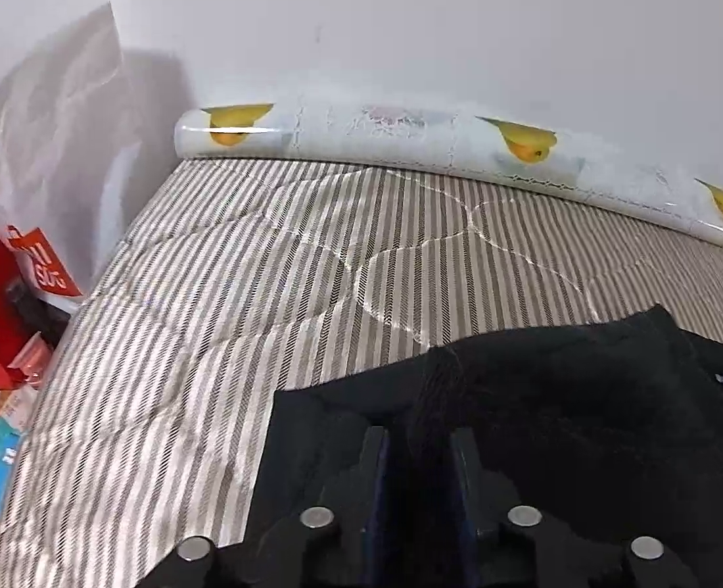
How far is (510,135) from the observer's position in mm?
291

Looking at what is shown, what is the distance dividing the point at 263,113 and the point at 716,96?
422 mm

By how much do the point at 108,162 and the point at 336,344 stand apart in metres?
0.274

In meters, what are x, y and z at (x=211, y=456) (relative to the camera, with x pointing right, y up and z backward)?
(-0.066, -0.067, -0.154)

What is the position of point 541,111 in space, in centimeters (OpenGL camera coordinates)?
(15.2, 16.6, -30.2)

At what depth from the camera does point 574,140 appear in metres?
0.299

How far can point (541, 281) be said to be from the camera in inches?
9.21

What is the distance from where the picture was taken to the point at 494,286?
22.8cm

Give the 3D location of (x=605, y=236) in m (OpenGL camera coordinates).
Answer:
(0.192, 0.050, -0.275)

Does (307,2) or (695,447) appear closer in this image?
(695,447)

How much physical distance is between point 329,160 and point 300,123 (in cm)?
4.0

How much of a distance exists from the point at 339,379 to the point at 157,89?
32.1 centimetres

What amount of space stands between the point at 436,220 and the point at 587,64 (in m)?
0.204

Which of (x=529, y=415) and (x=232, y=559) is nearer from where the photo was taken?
(x=232, y=559)

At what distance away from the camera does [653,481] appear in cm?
12.5

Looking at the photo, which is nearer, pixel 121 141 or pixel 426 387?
pixel 426 387

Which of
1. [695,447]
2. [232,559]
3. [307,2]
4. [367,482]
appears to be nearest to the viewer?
[232,559]

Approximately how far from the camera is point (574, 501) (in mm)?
125

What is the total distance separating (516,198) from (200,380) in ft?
0.856

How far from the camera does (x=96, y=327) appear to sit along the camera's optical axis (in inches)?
7.79

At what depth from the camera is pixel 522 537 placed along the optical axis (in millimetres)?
63

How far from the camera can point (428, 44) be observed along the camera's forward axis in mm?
282

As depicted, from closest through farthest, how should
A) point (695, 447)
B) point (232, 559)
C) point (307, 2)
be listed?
1. point (232, 559)
2. point (695, 447)
3. point (307, 2)
